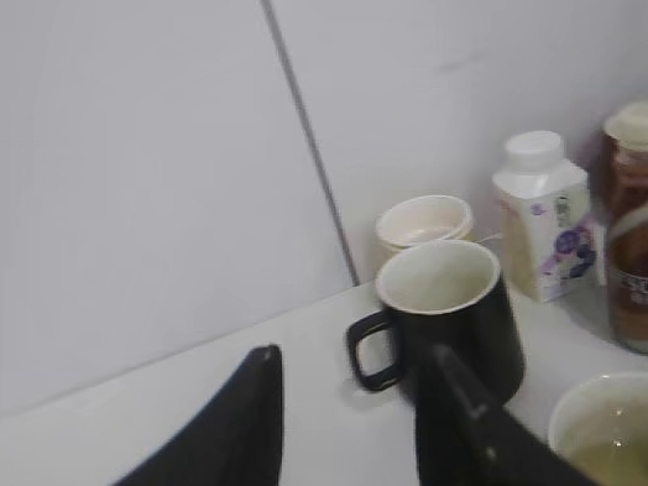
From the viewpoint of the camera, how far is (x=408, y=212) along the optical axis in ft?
1.62

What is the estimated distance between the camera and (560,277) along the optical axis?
1.537 ft

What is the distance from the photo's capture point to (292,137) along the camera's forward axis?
49.0 centimetres

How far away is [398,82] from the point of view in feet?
1.62

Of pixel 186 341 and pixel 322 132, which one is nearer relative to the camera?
pixel 322 132

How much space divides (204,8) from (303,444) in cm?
31.3

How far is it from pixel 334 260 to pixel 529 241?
0.571 feet

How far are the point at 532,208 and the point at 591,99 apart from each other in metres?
0.18

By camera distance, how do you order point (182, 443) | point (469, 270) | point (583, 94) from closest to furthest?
1. point (182, 443)
2. point (469, 270)
3. point (583, 94)

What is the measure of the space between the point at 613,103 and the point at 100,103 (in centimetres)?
44.6

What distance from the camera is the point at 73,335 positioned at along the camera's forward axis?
517 mm

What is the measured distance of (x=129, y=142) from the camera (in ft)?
1.51

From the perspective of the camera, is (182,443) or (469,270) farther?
(469,270)

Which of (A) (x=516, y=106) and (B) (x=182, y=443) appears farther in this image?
(A) (x=516, y=106)

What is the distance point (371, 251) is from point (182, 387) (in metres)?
0.20

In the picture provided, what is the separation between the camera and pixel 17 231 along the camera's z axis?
1.535 ft

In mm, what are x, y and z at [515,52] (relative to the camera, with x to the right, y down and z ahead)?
(162, -161, 512)

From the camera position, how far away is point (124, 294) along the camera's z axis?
0.51m

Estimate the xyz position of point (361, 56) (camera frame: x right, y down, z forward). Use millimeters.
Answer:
(30, -148, 477)

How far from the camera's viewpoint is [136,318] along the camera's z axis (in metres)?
0.53

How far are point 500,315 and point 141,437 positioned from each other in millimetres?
284

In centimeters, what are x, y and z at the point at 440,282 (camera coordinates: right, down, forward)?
(8.4, 2.8, 43.6)

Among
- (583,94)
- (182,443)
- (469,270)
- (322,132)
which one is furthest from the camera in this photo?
(583,94)
